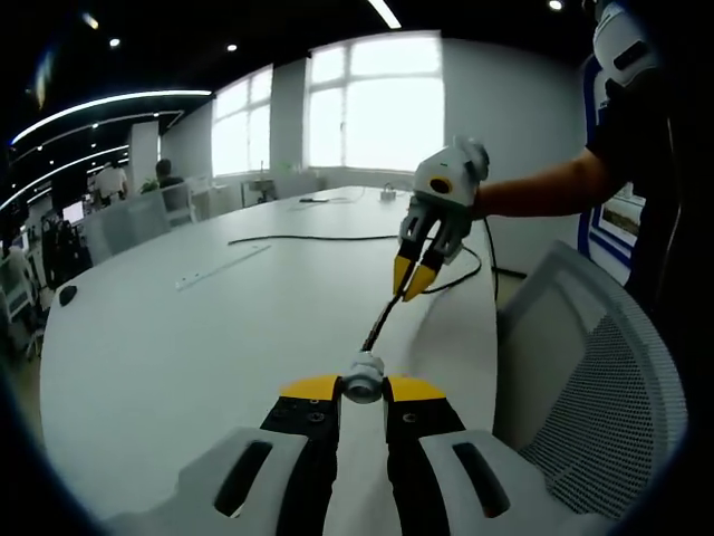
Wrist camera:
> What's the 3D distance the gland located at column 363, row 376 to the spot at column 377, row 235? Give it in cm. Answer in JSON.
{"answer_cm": 64.9}
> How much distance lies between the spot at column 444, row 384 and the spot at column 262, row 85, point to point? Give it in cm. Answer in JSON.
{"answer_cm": 416.1}
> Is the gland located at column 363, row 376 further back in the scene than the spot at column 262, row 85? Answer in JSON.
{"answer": false}
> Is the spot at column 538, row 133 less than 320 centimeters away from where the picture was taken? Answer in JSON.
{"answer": true}
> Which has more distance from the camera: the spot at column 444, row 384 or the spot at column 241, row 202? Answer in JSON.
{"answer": "spot at column 241, row 202"}
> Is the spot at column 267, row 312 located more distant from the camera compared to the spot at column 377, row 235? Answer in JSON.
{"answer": false}
